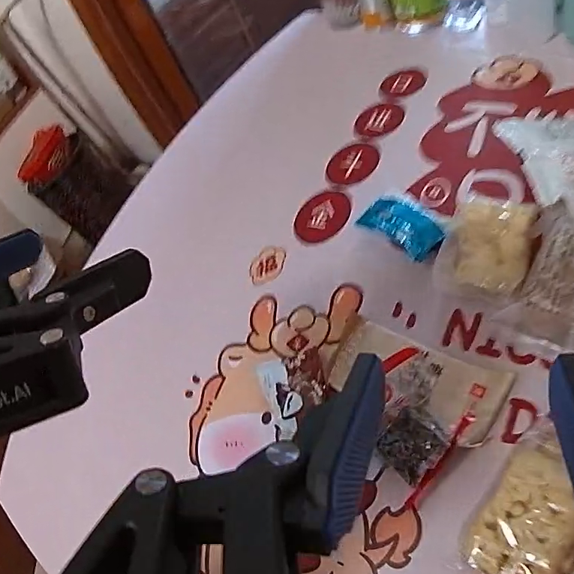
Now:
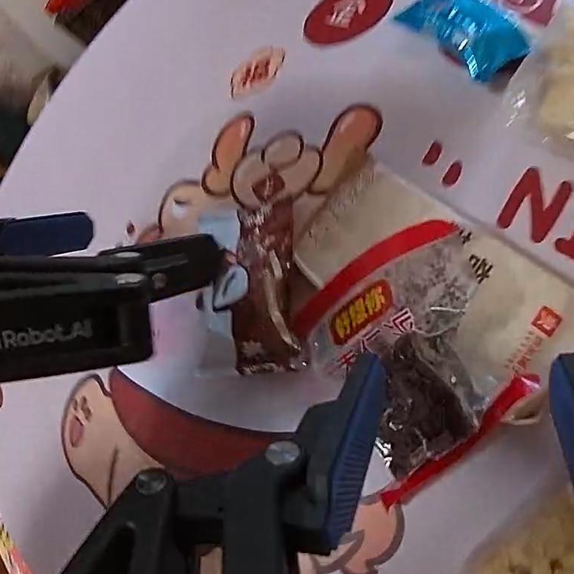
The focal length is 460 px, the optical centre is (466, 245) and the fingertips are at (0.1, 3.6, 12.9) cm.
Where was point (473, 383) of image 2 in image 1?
[443, 429]
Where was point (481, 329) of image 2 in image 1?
[441, 400]
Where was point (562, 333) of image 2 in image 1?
[487, 396]
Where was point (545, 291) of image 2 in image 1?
[474, 375]
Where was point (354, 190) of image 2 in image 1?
[356, 338]
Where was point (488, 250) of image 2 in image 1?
[439, 359]
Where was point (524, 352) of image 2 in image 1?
[468, 409]
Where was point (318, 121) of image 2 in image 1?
[321, 297]
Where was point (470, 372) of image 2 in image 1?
[440, 423]
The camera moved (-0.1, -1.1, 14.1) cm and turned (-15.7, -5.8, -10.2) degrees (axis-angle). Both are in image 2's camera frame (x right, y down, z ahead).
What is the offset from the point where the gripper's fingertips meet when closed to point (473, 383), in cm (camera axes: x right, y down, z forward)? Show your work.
In image 1: (443, 429)
Lens distortion: too large to triangulate
Depth: about 14.3 cm
Right of the camera = (x - centre x) * depth / focal length = (473 - 466) * 14.3 / 460 = 0.2 cm
Down from the camera = (y - centre y) * depth / focal length = (383 - 245) * 14.3 / 460 = 4.3 cm
Offset = (right, down, depth) - fingertips = (0.2, 4.3, 14.3) - (0.1, 3.6, 12.9) = (0.1, 0.7, 1.4) cm
Is that point where the fingertips would close? maybe
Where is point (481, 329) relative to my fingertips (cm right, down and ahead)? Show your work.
In image 1: (441, 400)
Lens distortion: too large to triangulate
Depth: about 16.1 cm
Right of the camera = (x - centre x) * depth / focal length = (481 - 466) * 16.1 / 460 = 0.5 cm
Down from the camera = (y - centre y) * depth / focal length = (329 - 245) * 16.1 / 460 = 2.9 cm
Offset = (right, down, depth) - fingertips = (0.5, 2.9, 16.1) - (0.1, 3.6, 12.9) = (0.4, -0.7, 3.2) cm
Is that point where the fingertips would close? no
